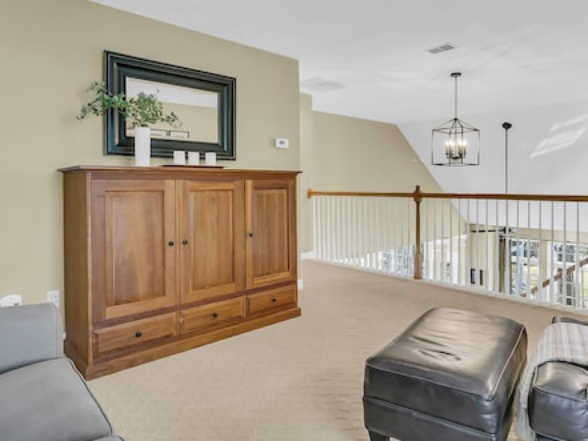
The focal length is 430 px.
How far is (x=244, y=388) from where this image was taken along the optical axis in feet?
8.13

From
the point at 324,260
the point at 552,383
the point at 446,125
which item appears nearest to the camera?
the point at 552,383

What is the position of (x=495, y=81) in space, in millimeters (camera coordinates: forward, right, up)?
(4670, 2348, 1619)

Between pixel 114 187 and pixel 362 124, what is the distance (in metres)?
5.46

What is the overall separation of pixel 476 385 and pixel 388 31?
9.06 feet

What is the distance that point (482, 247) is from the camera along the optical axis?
968 centimetres

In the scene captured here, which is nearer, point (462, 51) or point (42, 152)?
point (42, 152)

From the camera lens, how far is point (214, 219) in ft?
10.2

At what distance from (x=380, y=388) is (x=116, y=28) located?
2.91 meters

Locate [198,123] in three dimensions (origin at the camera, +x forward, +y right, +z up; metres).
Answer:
(3.54, -0.77, 0.80)

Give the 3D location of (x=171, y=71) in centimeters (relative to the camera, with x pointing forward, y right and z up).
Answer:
(332, -92, 114)

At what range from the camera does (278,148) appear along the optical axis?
4114mm

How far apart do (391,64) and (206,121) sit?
6.41 ft

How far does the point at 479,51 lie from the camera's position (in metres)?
3.64

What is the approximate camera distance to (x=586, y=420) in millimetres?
1252

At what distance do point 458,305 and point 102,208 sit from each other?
2994 millimetres

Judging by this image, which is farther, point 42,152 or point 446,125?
point 446,125

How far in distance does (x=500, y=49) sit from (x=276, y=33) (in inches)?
78.9

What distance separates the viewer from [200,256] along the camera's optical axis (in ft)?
10.0

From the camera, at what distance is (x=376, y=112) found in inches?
269

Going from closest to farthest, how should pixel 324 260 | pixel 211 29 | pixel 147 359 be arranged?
pixel 147 359 < pixel 211 29 < pixel 324 260

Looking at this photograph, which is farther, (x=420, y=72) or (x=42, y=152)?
(x=420, y=72)

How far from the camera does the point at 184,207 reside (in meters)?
2.96
